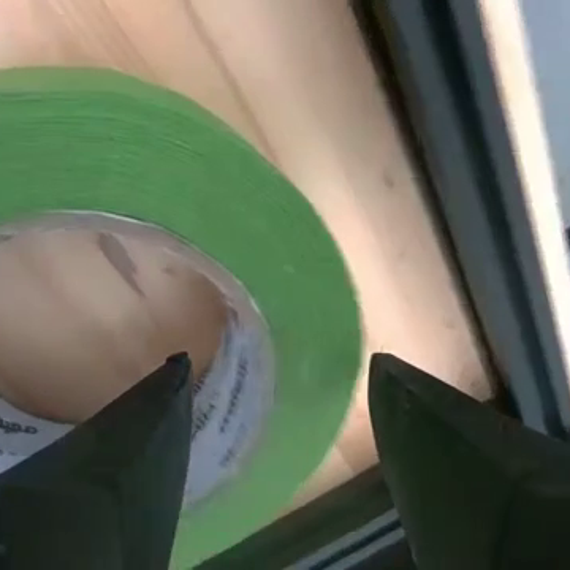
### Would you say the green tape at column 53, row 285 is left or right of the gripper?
left

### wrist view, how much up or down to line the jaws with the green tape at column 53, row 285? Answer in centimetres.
up 0.7

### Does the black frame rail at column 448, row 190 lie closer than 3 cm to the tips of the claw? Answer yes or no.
No.

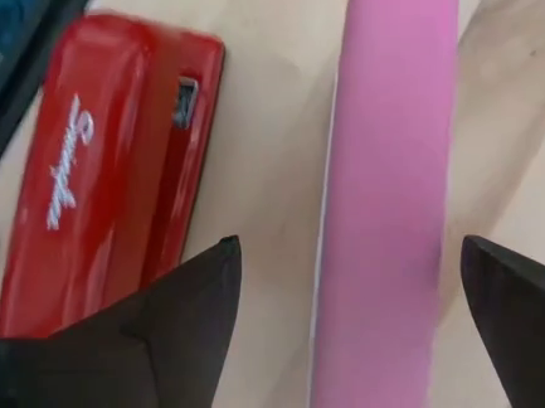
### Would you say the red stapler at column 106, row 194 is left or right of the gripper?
left

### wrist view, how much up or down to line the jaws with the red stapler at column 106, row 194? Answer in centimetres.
up 1.3

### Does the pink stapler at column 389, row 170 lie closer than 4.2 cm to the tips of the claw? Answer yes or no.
Yes.

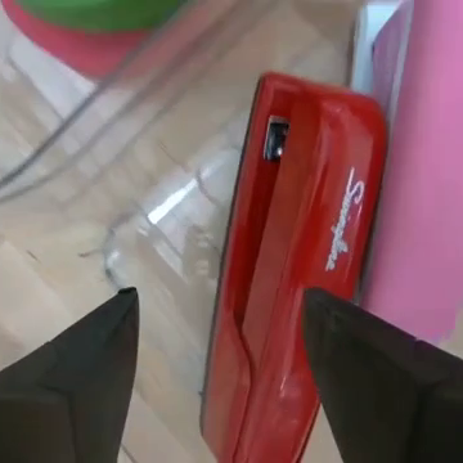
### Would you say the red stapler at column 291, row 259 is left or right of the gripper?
right

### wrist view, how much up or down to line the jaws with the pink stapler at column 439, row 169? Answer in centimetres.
up 2.8

